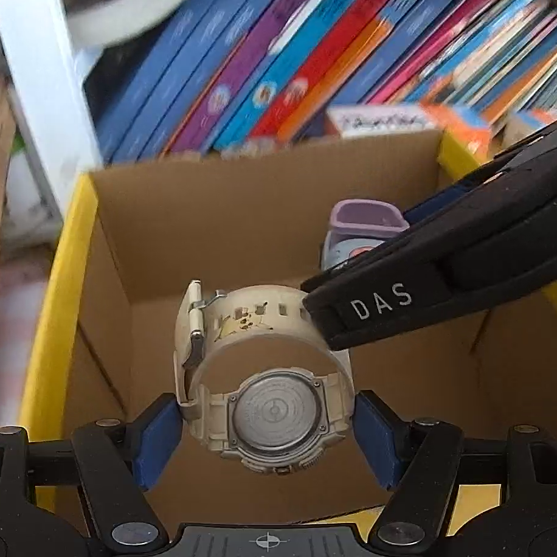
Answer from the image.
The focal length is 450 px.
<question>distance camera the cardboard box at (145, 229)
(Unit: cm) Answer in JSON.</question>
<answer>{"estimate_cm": 28.5}</answer>
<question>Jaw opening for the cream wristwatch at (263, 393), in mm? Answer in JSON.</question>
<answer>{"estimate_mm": 52}</answer>
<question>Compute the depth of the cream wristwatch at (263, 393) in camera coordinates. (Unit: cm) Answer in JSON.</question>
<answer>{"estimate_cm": 12.9}</answer>
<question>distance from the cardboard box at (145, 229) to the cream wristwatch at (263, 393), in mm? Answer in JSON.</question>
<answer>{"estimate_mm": 188}</answer>
